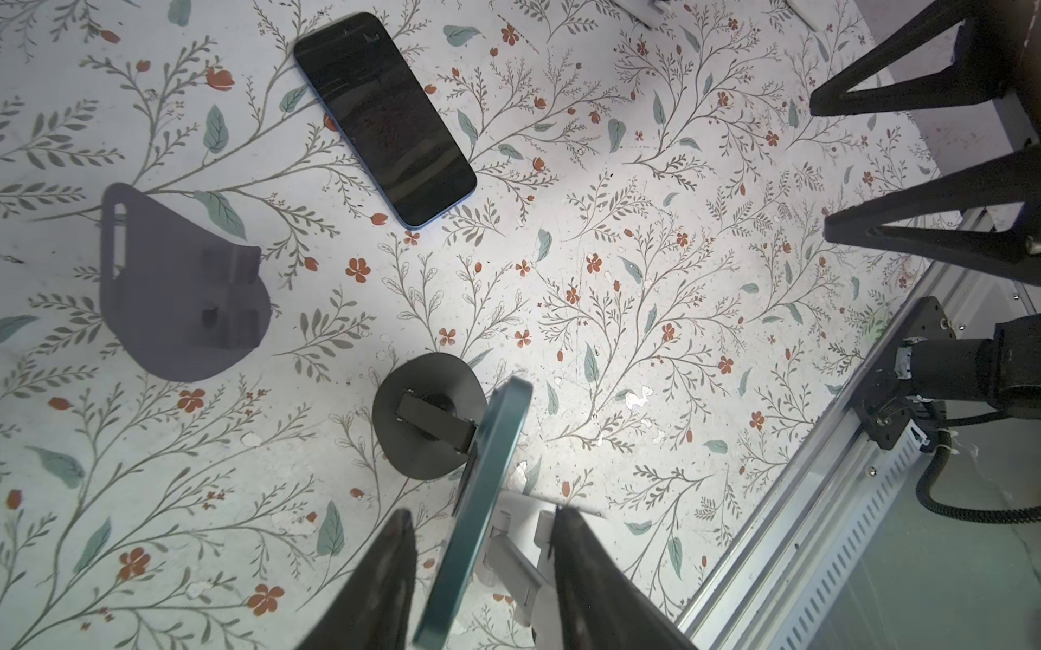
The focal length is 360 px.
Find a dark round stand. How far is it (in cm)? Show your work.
Location: (428, 404)
Edge pixels: (379, 441), (482, 390)
Span in pixels = √((482 − 379)² + (441 − 390)²) = 115 px
Real span ≈ 8.0 cm
Distance = focal length × real span / span in pixels = 360 × 8.0 / 115 = 25.0 cm
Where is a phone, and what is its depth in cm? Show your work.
Location: (352, 64)
Edge pixels: (347, 140), (424, 92)
Span in pixels = √((424 − 347)² + (140 − 92)²) = 91 px
Real span ≈ 7.0 cm
Distance = focal length × real span / span in pixels = 360 × 7.0 / 91 = 27.7 cm
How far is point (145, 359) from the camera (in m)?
0.222
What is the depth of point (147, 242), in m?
0.155
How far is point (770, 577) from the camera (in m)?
0.350
